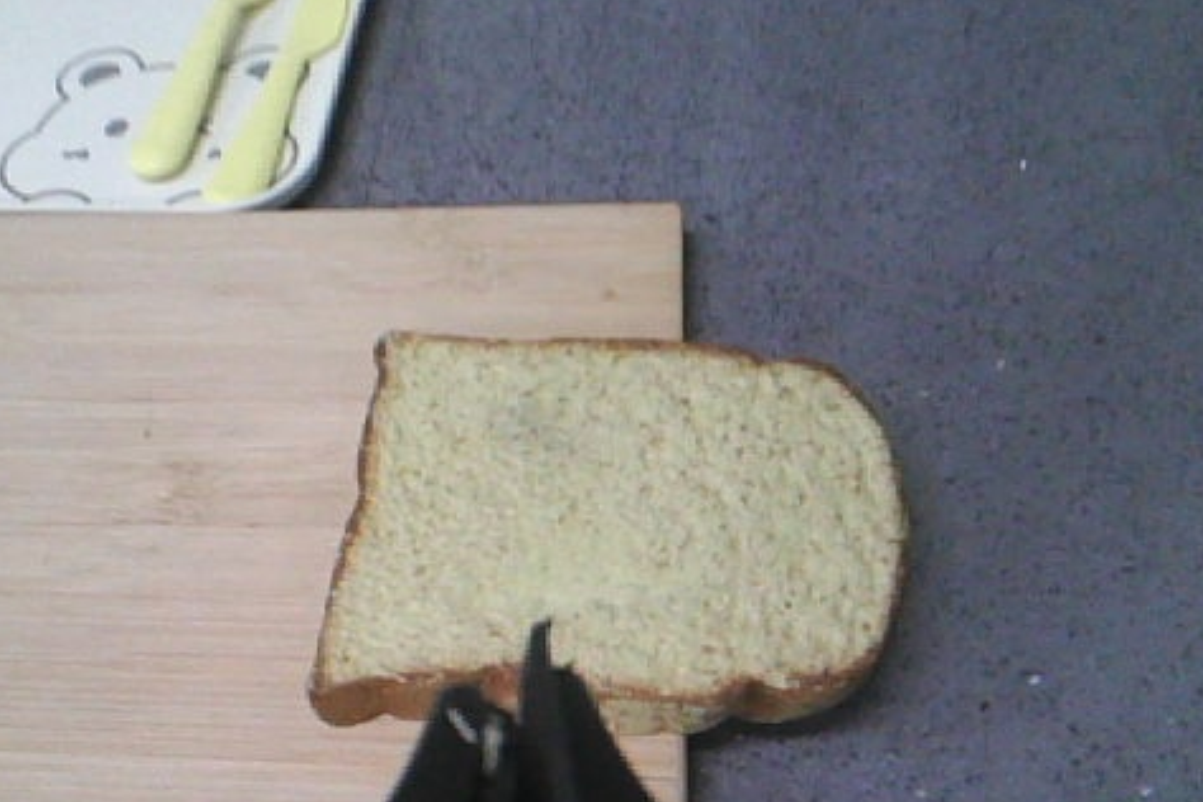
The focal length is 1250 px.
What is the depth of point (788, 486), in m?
0.316
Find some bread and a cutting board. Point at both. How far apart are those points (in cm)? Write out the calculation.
Bread: pixel (668, 501), depth ~ 31.6 cm
Cutting board: pixel (8, 564), depth ~ 34.8 cm
Gap in the image plane ~ 18.0 cm
Depth gap = 34.8 - 31.6 = 3.2 cm
Total distance = sqrt(gap in the image plane**2 + depth gap**2) = sqrt(18.0**2 + 3.2**2) = 18.3 cm
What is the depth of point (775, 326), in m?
0.391
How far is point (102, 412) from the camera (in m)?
0.378
